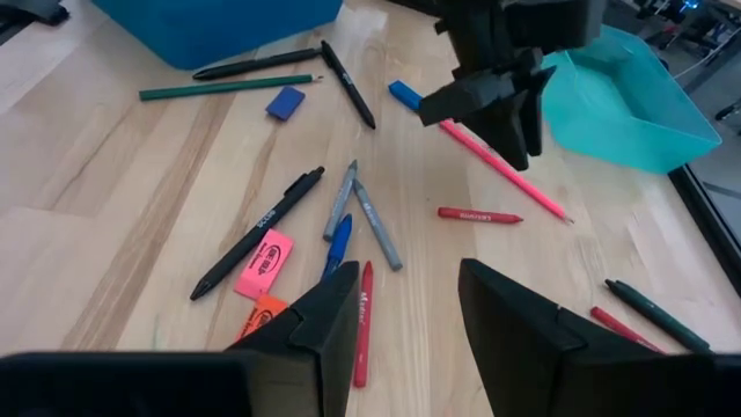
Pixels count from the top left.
Which direction, as seen by the camera, would carry the red crayon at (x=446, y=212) toward the black pen at (x=309, y=178) rather than away from it: right or left?
[1] right
[2] left
[2]
Looking from the camera, should the label 'the red eraser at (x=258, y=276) is on the right of the red crayon' be rejected?
[1] no
[2] yes
[2]
To push the red eraser off the farther of the photo's left and right edges, which side of it do I poke, right or left?
[1] right
[2] left
[2]
